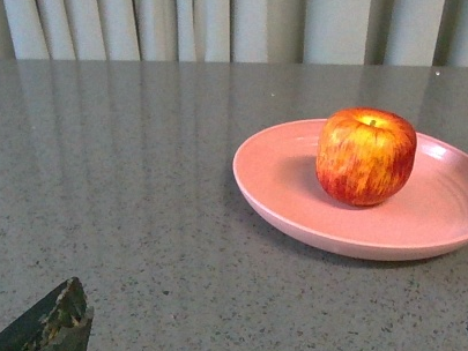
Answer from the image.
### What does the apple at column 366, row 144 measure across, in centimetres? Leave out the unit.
6.8

